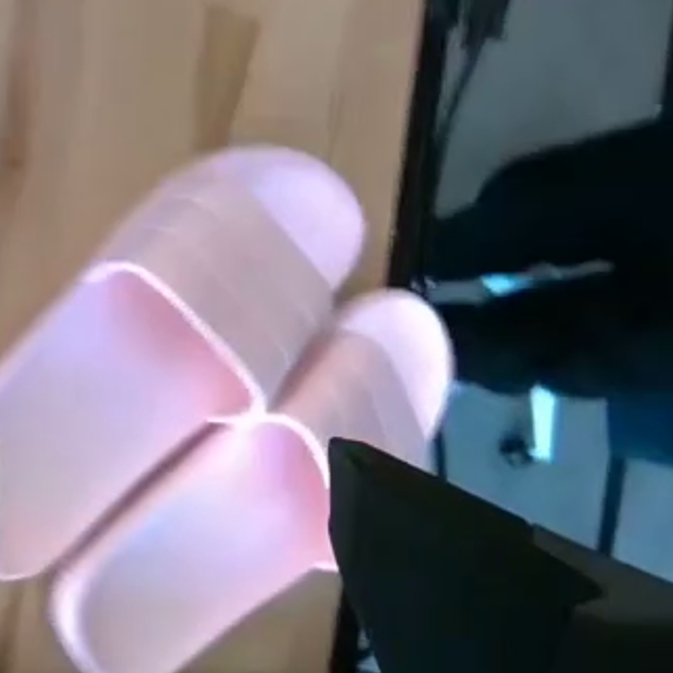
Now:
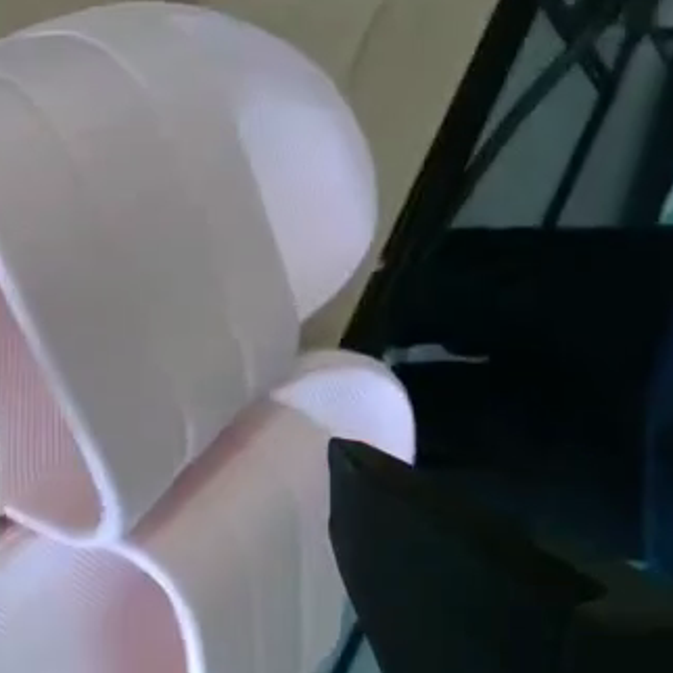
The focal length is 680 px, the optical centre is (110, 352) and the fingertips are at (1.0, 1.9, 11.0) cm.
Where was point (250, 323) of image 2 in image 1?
[306, 292]
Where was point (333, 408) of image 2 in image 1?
[378, 323]
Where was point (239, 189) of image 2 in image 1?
[278, 233]
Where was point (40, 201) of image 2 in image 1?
[197, 278]
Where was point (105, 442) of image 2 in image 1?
[253, 365]
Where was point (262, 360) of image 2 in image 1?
[315, 312]
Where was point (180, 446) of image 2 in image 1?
[282, 361]
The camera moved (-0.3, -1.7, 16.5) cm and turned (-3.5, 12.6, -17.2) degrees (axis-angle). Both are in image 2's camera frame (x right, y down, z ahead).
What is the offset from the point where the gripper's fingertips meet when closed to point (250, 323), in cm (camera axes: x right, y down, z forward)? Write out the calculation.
Same point in image 1: (306, 292)
Lens distortion: small
Without the rotation = (306, 292) rotated by (3.5, -12.6, 17.2) degrees = (169, 290)
Disparity in x = 169 - 250 = -81 px
Pixels from centre = 169 - 110 = 59 px
Depth = (focal length * move right - pixels from centre * move ahead) / disparity = (680 * (-0.3) - 59 * 16.5) / (-81) = (-204 - 973.5) / (-81) = -1177.5 / (-81) = 14.5 cm
Right of the camera = (x - centre x) * depth / focal length = (250 - 110) * 14.5 / 680 = 3.0 cm
Down from the camera = (y - centre y) * depth / focal length = (323 - 352) * 14.5 / 680 = -0.6 cm
From the fingertips = (right, down, depth) - fingertips = (3.0, -0.6, 14.5) - (1.0, 1.9, 11.0) = (2.0, -2.5, 3.5) cm
Between the fingers? no
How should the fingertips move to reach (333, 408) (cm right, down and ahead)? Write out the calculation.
Same point in image 1: (378, 323)
Lens distortion: small
Without the rotation = (378, 323) rotated by (3.5, -12.6, 17.2) degrees = (222, 339)
Disparity in x = 222 - 333 = -111 px
Pixels from centre = 222 - 110 = 112 px
Depth = (focal length * move right - pixels from centre * move ahead) / disparity = (680 * (-0.3) - 112 * 16.5) / (-111) = (-204 - 1848) / (-111) = -2052 / (-111) = 18.5 cm
Right of the camera = (x - centre x) * depth / focal length = (333 - 110) * 18.5 / 680 = 6.1 cm
Down from the camera = (y - centre y) * depth / focal length = (408 - 352) * 18.5 / 680 = 1.5 cm
From the fingertips = (right, down, depth) - fingertips = (6.1, 1.5, 18.5) - (1.0, 1.9, 11.0) = (5.1, -0.4, 7.5) cm
Between the fingers? no
